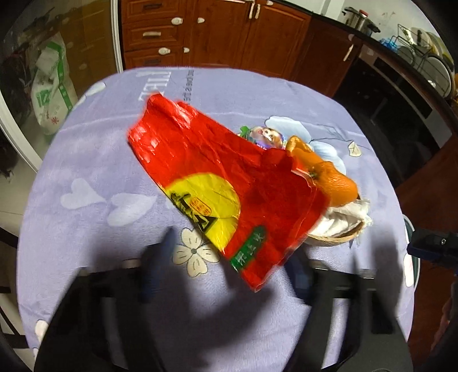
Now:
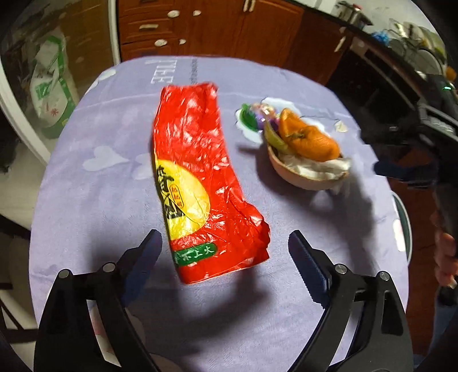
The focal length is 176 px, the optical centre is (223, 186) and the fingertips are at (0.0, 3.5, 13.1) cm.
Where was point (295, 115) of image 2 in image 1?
[304, 143]
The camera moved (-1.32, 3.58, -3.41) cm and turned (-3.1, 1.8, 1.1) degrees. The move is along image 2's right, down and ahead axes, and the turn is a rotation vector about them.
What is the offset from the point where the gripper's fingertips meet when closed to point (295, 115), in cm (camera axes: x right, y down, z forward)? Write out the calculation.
Match in image 1: (304, 143)
Lens distortion: too large to triangulate
Depth by eye: about 18.4 cm
Right of the camera: about 8.5 cm
Down from the camera: about -8.3 cm
Offset = (right, down, depth) - fingertips = (8.5, -8.3, 18.4) - (0.0, 3.5, 13.1) = (8.5, -11.8, 5.3) cm
Is that point where the fingertips would close? no
